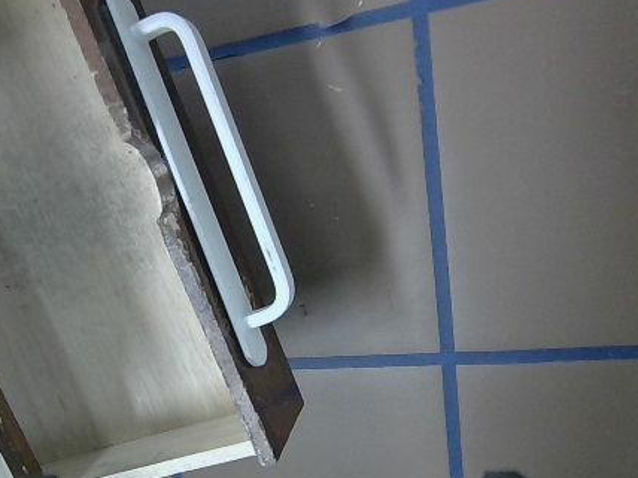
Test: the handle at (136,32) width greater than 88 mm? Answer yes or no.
No

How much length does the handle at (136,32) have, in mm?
161 mm

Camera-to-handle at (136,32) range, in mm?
343 mm

